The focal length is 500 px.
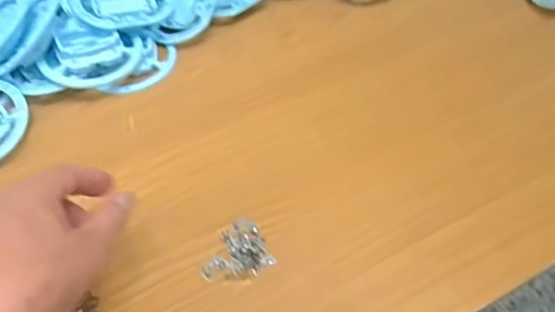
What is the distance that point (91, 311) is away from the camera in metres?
0.376

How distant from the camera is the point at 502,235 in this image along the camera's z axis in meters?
0.447

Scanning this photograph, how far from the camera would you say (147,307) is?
384 mm

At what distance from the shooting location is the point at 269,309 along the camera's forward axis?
390 mm

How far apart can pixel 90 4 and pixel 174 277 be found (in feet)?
1.021

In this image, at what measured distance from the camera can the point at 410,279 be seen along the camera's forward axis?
0.417 meters

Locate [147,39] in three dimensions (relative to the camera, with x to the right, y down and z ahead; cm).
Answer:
(-14.0, -12.5, 52.9)

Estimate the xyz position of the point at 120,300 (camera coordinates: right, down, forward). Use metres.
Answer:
(-0.121, 0.109, 0.382)

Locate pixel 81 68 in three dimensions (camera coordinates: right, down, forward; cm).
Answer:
(-19.6, -8.7, 49.0)

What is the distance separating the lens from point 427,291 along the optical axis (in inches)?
16.16

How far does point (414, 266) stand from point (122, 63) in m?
0.337

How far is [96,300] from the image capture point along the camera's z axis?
37.9 centimetres

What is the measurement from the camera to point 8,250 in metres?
0.247

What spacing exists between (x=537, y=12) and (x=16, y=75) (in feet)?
1.970

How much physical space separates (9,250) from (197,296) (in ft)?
0.567

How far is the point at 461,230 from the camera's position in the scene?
45.6 cm

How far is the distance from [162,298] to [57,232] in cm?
14.0
